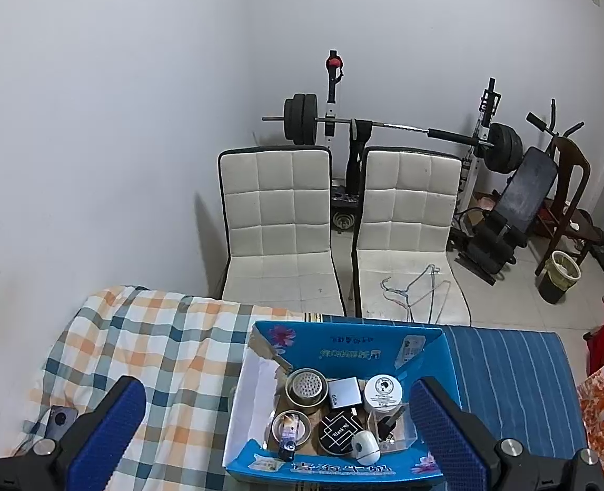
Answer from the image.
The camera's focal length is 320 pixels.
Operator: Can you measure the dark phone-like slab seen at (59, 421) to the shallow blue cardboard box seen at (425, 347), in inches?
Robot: 27.8 inches
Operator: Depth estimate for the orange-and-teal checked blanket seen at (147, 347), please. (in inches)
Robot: 22.2 inches
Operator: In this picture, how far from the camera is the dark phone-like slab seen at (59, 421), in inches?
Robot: 16.6 inches
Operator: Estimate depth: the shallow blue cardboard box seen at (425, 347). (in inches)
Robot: 20.1 inches
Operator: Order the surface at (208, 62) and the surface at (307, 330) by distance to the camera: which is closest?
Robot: the surface at (307, 330)
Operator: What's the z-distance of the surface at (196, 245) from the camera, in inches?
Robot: 49.7 inches
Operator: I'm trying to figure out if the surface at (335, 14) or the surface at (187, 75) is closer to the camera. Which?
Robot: the surface at (187, 75)
